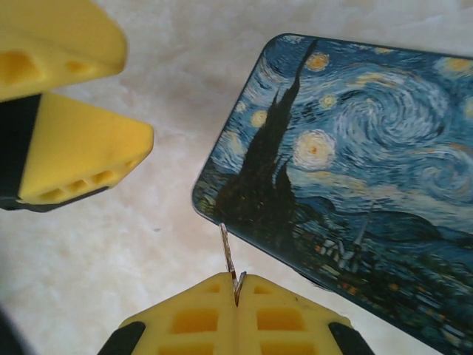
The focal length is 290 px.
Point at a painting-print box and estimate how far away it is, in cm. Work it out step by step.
Pixel: (337, 169)
Opposite edges: (330, 289), (363, 43)
Size in pixels = √((363 - 330)² + (289 - 43)²) = 248 px
Physical size ≈ 13.3 cm
Distance = focal length · physical size / size in pixels = 290 · 13.3 / 248 = 15.6 cm
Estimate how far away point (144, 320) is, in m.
0.07
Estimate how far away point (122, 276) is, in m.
0.28
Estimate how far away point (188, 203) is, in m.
0.27
